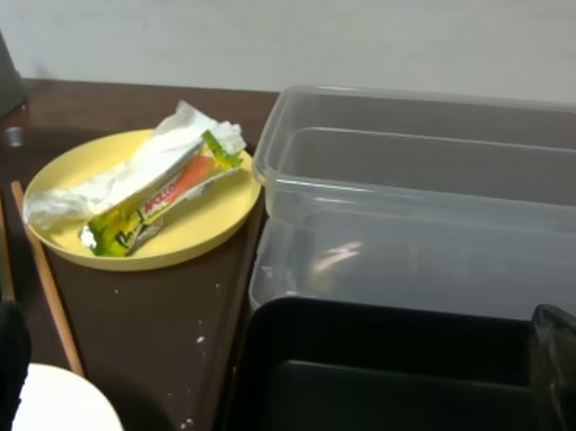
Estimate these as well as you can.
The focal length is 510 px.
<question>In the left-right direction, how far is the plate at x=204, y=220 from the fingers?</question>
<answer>left 5 centimetres</answer>
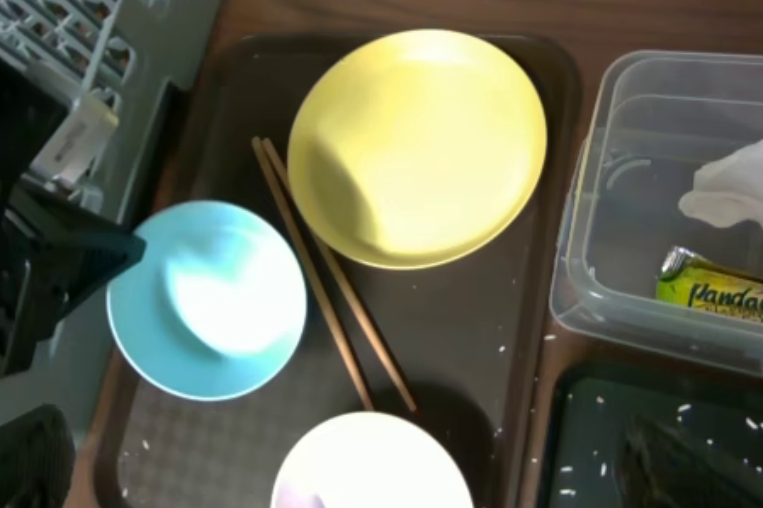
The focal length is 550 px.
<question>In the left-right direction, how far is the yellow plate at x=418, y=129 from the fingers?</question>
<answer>right 6 centimetres</answer>
